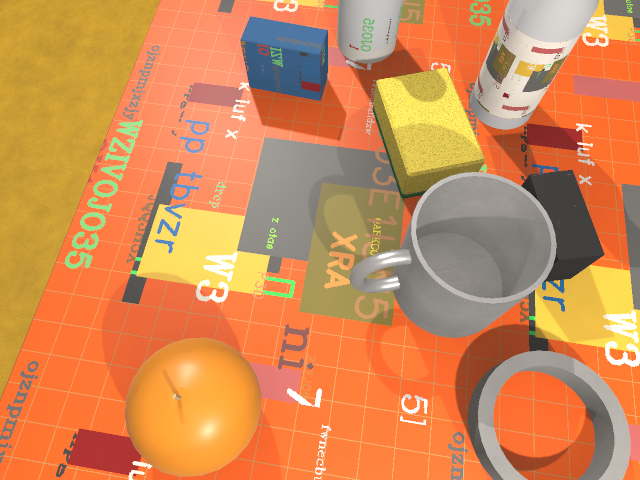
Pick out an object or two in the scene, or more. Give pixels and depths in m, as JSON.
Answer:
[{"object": "sponge", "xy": [424, 130], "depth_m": 0.387}, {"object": "mug", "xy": [467, 252], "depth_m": 0.383}]

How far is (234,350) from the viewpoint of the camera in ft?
1.017

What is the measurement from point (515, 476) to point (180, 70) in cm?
42.9

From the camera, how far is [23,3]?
1.623 metres

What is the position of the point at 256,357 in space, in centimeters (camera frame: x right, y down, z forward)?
(-4.6, 8.6, 35.5)

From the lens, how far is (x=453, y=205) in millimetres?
346

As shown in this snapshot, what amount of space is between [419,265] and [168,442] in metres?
0.173

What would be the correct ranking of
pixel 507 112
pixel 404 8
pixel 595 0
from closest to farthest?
pixel 595 0
pixel 507 112
pixel 404 8

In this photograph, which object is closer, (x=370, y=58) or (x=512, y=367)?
(x=512, y=367)

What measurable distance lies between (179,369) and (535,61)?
32.5cm

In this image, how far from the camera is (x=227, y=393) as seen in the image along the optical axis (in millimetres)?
279

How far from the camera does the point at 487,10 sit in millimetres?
491

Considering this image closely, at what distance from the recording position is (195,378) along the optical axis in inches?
10.93

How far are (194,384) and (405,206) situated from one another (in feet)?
0.722

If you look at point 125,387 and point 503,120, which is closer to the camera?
point 125,387

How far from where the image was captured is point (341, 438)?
33.3 cm

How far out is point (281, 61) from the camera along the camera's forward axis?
0.412 m

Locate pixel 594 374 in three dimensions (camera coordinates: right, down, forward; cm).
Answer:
(18.3, 9.0, 32.6)
